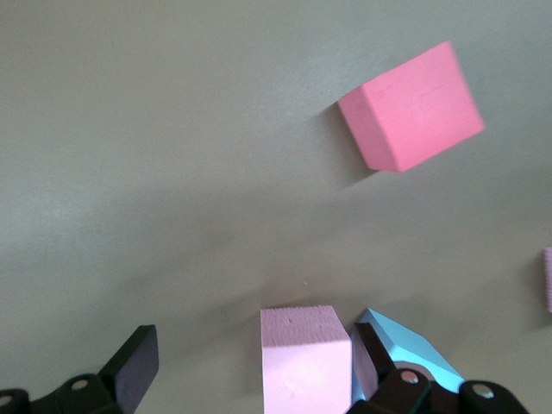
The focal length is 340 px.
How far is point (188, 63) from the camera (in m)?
0.25
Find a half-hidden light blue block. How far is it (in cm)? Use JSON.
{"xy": [405, 350], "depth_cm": 23.2}
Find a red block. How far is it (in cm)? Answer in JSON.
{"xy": [409, 108], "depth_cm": 20.3}
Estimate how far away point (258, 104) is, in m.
0.25
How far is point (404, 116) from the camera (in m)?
0.20
